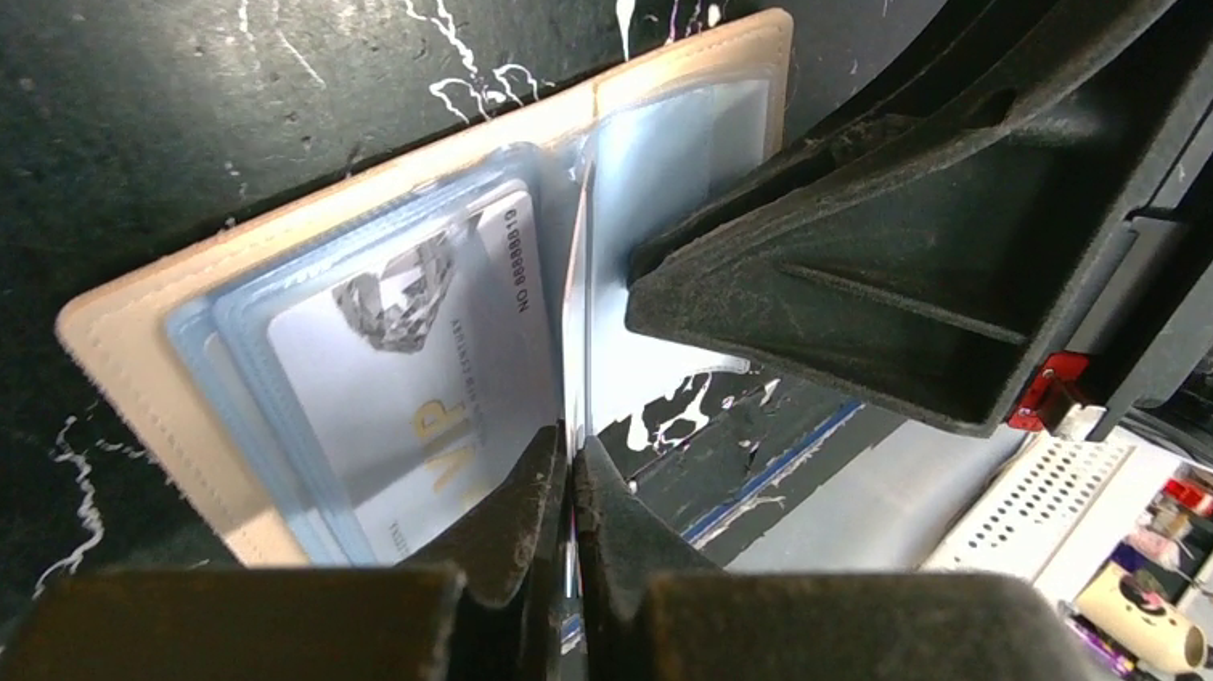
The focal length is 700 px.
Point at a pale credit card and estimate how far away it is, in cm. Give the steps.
Location: (413, 350)
Opposite edges: (317, 439), (548, 323)
Span in pixels = √((548 - 317)² + (439 - 323)²) = 258 px
Real span ≈ 5.7 cm
Depth = focal length · real span / span in pixels = 700 · 5.7 / 258 = 15.5 cm
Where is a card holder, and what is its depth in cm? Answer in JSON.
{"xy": [323, 355], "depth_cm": 12.9}
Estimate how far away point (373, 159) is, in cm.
12.0
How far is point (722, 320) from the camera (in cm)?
15.4
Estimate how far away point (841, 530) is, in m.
0.469
